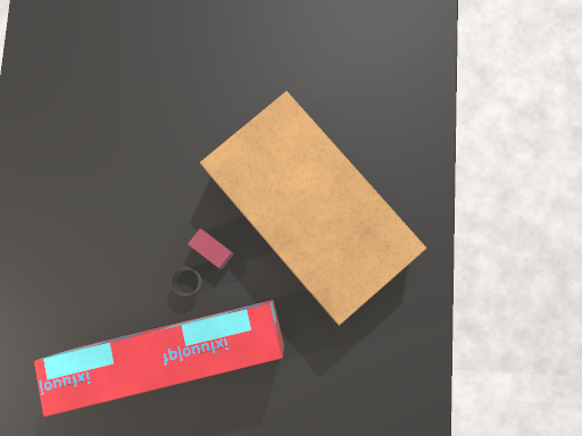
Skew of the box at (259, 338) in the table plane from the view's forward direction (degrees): 77
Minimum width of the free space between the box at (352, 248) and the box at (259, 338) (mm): 40
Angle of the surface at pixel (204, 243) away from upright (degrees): 90
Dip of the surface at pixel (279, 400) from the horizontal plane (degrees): 0
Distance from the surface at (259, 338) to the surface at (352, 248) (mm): 141
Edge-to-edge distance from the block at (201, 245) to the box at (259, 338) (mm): 53
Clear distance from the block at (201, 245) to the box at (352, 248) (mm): 41
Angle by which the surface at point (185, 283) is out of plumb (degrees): 89
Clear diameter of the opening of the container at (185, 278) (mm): 33
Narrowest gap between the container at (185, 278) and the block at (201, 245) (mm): 20
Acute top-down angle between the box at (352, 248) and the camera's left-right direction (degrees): 49
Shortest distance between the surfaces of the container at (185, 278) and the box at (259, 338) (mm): 29
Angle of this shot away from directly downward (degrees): 7
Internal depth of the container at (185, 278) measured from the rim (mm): 24
